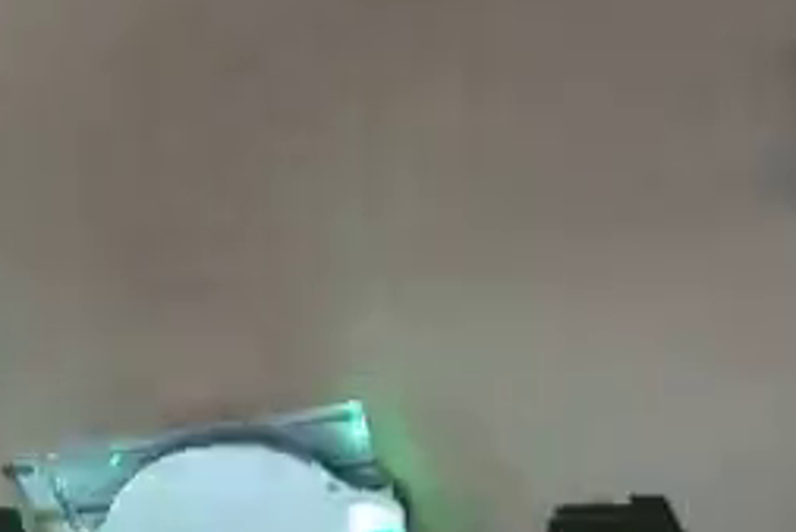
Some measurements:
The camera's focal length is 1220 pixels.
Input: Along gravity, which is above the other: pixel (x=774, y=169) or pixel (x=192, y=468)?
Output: pixel (x=192, y=468)
